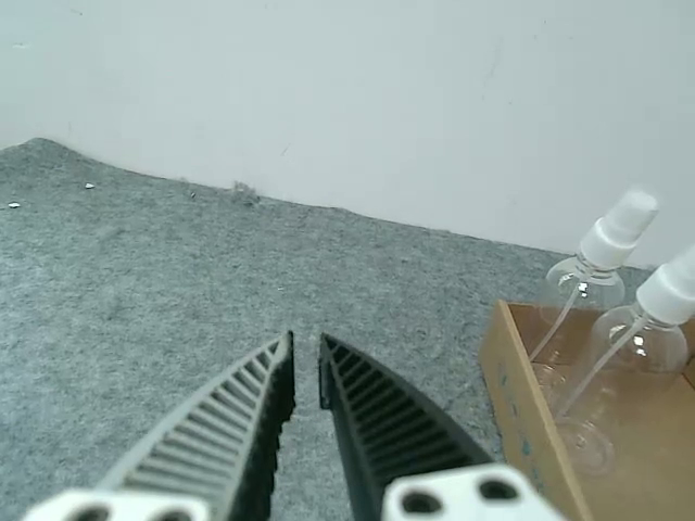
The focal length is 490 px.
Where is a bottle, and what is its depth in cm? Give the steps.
Location: (635, 353)
Edge pixels: (593, 325), (671, 383)
Apparent size = √((671 - 593)² + (383 - 325)²) = 97 px
True size ≈ 4.5 cm
Depth = focal length × true size / apparent size = 490 × 4.5 / 97 = 22.7 cm
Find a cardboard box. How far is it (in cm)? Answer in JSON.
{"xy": [649, 485], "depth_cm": 27.0}
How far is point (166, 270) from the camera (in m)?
0.39
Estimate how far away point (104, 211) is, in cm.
45.8
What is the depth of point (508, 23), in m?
0.39
